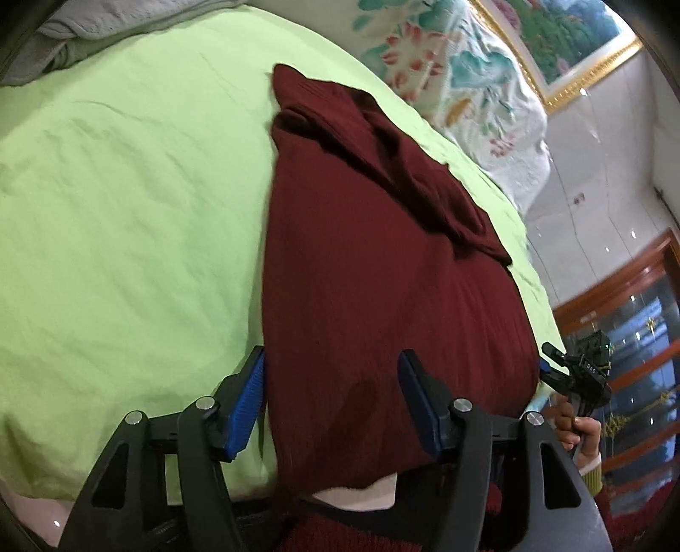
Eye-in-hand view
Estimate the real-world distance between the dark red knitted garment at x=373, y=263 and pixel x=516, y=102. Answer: 35.7in
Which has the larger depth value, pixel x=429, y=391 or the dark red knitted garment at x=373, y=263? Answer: the dark red knitted garment at x=373, y=263
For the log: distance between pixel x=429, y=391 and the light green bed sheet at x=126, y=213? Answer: 6.4in
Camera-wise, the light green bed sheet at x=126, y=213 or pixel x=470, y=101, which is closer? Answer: the light green bed sheet at x=126, y=213
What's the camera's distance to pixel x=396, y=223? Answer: 9.6in
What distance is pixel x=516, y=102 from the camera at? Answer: 21.8in
